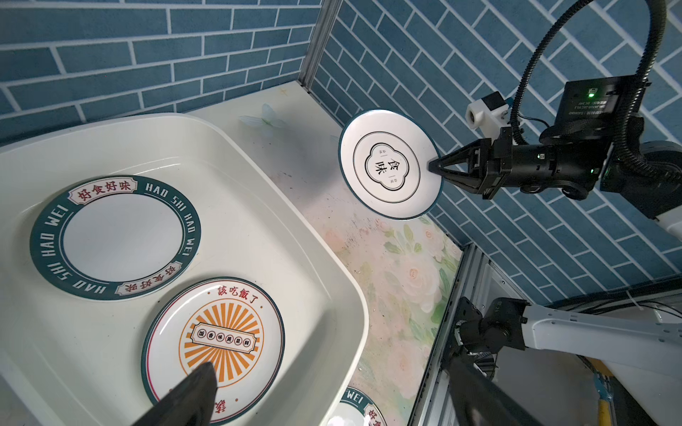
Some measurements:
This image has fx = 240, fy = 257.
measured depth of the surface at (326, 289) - 0.435 meters.
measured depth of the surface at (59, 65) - 0.324 meters.
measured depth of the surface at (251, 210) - 0.441 meters.
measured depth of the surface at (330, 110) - 0.808 meters.
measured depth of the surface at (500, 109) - 0.358 meters.
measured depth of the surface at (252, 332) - 0.365 meters.
